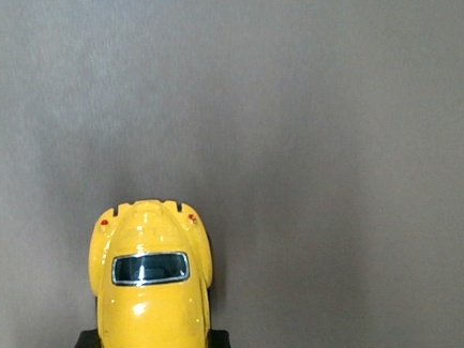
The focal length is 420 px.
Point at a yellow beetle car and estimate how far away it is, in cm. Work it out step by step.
Location: (150, 251)
Endpoints: (97, 328), (209, 326)
Size in pixels = √((209 − 97)² + (328 − 326)²) = 112 px
True size ≈ 3.9 cm
Depth = focal length × true size / size in pixels = 420 × 3.9 / 112 = 14.6 cm
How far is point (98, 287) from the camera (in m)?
0.15
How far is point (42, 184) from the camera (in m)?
0.17
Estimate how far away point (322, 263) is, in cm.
17.8
